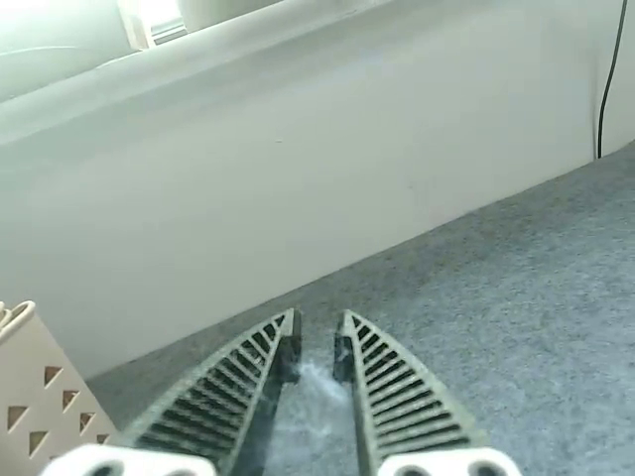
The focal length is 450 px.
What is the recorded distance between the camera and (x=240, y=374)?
0.333ft

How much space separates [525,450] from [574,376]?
0.062m

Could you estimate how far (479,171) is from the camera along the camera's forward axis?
51.4 centimetres

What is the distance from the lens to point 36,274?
1.422ft

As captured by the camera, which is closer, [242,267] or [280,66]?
[280,66]

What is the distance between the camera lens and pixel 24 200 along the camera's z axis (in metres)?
0.411

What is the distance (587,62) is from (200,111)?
0.431m

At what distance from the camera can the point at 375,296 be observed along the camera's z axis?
0.431 meters

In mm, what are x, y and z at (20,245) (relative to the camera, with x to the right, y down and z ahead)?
(-291, 6, 422)

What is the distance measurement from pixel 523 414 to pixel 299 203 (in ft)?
0.964

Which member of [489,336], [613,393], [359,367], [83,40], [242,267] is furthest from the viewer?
[242,267]

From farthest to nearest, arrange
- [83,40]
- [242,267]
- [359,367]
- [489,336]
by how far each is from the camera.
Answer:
[242,267] → [83,40] → [489,336] → [359,367]

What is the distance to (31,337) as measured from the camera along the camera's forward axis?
21.9cm

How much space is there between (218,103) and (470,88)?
265 mm

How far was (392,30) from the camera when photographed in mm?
443

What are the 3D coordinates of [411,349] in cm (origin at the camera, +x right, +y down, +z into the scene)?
(6.3, 8.6, 34.5)

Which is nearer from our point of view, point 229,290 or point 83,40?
point 83,40

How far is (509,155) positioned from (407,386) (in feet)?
1.577

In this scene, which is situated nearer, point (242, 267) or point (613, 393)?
point (613, 393)

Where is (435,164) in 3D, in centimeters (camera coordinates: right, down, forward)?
(11.8, -8.3, 49.9)

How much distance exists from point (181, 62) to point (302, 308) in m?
0.255

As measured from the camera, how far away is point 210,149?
1.428 feet

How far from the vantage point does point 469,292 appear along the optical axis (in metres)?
0.386
